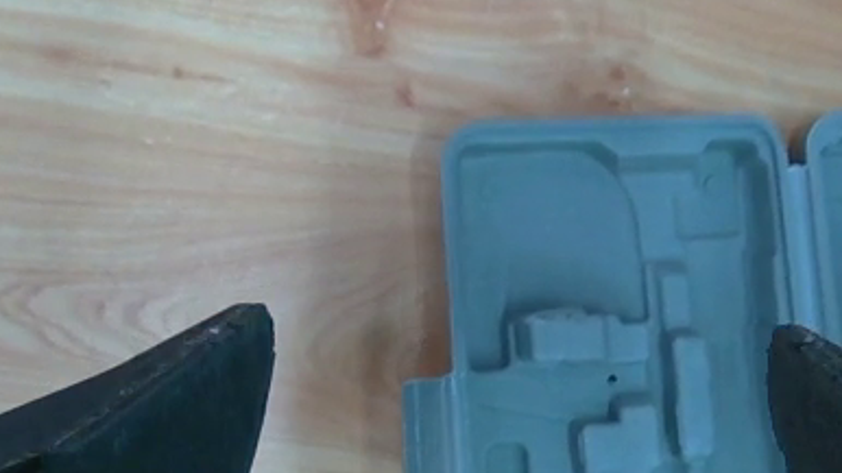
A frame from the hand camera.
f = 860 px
gripper to the grey tool case seen at (629, 256): go left or go right? -> right
Project the fingertip-to-grey tool case seen at (629, 256) vector onto the approach axis: how long is it? Answer in inches. No need to be exact. -> 4
